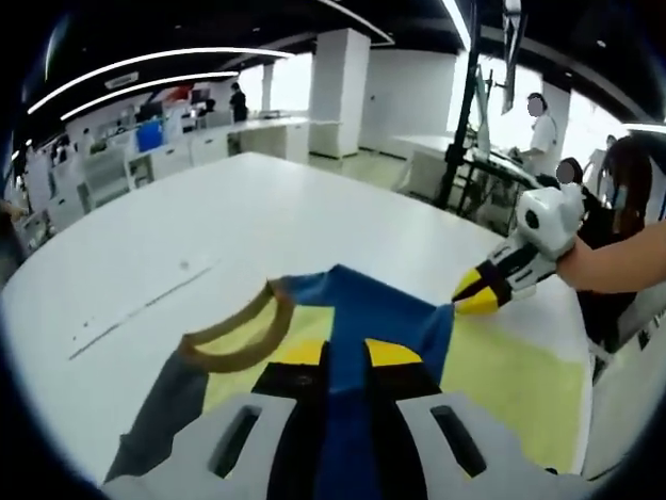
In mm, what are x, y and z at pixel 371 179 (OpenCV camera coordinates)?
(523, -971, 2993)

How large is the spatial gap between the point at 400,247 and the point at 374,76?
4927mm

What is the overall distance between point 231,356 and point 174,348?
2.75 inches

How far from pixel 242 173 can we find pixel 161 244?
38.6 centimetres

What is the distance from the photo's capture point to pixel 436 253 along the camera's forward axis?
1.128 ft

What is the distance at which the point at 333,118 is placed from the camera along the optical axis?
11.704 ft

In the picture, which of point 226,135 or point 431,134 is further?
point 431,134

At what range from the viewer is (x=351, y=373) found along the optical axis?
7.00 inches

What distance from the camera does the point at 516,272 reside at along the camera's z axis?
19.7 cm

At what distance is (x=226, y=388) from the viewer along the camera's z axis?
15.5 cm

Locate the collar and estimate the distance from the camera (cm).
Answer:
(234, 336), 19.9 cm

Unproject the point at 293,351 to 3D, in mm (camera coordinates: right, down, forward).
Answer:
(-19, 47, 97)

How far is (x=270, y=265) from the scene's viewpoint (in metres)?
0.295

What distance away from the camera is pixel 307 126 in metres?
2.704

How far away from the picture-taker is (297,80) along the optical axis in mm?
4005

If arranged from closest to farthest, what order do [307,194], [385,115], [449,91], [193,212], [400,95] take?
[193,212]
[307,194]
[449,91]
[400,95]
[385,115]

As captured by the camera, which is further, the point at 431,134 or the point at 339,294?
the point at 431,134

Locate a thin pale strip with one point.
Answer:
(134, 311)

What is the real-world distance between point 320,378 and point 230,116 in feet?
12.610
